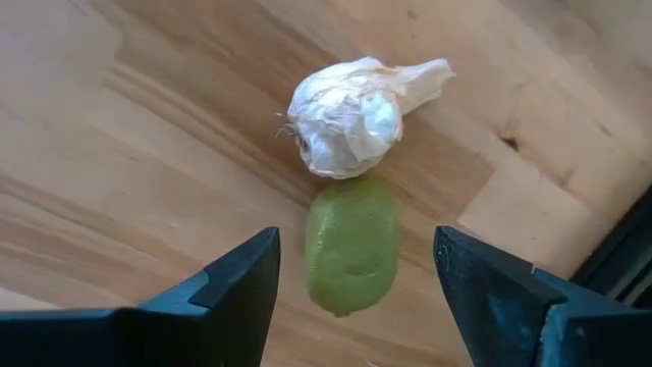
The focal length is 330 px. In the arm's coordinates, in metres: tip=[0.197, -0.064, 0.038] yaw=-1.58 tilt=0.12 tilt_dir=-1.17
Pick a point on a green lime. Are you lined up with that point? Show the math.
Green lime: at (351, 245)
Where the gripper would land: (353, 215)
Error right in the picture ≈ -0.001 m
Error up in the picture ≈ -0.011 m
Picture right, in the arm's axes = (cos(yaw), sin(yaw)) = (cos(-1.58), sin(-1.58)) = (-0.009, -1.000)
Picture up, in the arm's axes = (-sin(yaw), cos(yaw)) = (1.000, -0.009)
Move = error right * picture right + error up * picture up = -0.001 * (-0.009, -1.000) + (-0.011) * (1.000, -0.009) = (-0.011, 0.001) m
Target = tip + move = (0.197, -0.064) + (-0.011, 0.001) = (0.186, -0.063) m
Length of the move = sqrt((-0.011)^2 + 0.001^2) = 0.011 m
Lined up (within 0.02 m)? 0.011 < 0.02, so yes
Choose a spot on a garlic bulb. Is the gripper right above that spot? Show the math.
Garlic bulb: at (351, 117)
Where the gripper would land: (353, 215)
Error right in the picture ≈ -0.003 m
Error up in the picture ≈ 0.038 m
Picture right, in the arm's axes = (cos(yaw), sin(yaw)) = (cos(-1.58), sin(-1.58)) = (-0.009, -1.000)
Picture up, in the arm's axes = (-sin(yaw), cos(yaw)) = (1.000, -0.009)
Move = error right * picture right + error up * picture up = -0.003 * (-0.009, -1.000) + 0.038 * (1.000, -0.009) = (0.038, 0.003) m
Target = tip + move = (0.197, -0.064) + (0.038, 0.003) = (0.235, -0.061) m
Length of the move = sqrt(0.038^2 + 0.003^2) = 0.038 m
Lined up (within 0.02 m)? 0.038 >= 0.02, so no
